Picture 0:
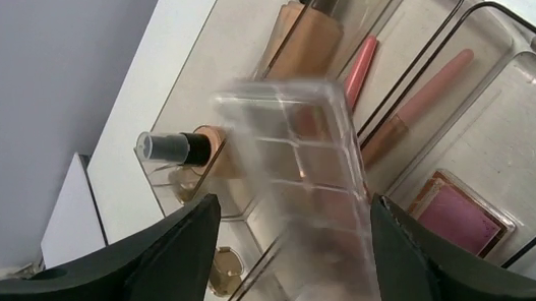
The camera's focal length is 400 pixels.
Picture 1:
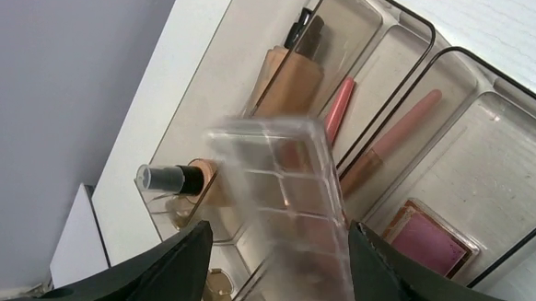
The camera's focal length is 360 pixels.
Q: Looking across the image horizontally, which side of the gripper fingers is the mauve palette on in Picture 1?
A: right
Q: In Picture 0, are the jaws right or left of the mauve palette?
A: left
